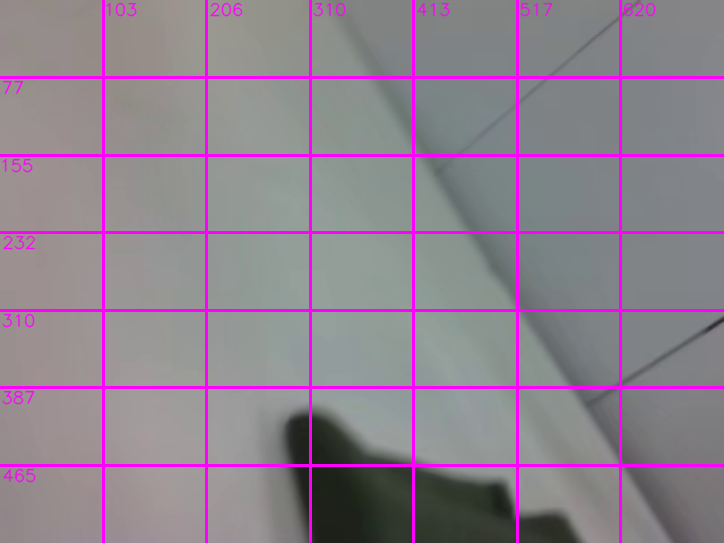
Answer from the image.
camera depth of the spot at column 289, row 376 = 0.364 metres
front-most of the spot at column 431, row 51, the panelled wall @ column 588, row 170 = The panelled wall @ column 588, row 170
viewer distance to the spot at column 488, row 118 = 1.009 metres
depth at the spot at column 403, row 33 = 1.095 metres
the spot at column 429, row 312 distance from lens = 0.606 metres
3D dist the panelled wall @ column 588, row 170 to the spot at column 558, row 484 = 0.487 metres
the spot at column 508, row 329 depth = 0.785 metres
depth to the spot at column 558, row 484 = 0.586 metres
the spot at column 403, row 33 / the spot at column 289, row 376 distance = 0.860 metres
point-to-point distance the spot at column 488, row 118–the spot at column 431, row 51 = 0.151 metres
